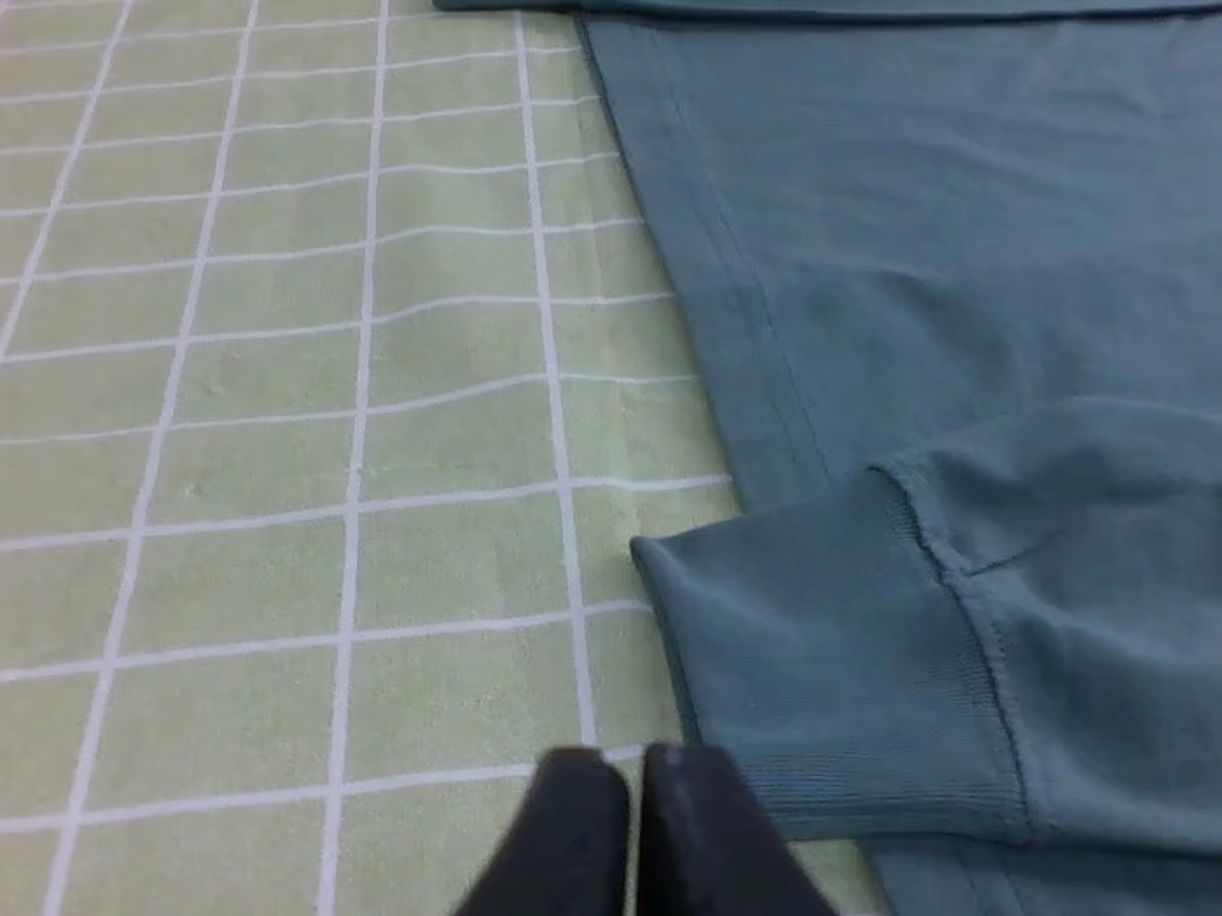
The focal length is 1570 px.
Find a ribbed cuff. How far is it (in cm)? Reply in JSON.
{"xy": [829, 668], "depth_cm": 30.0}
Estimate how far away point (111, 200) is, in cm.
47.1
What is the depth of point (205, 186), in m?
0.47
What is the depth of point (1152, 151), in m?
0.45
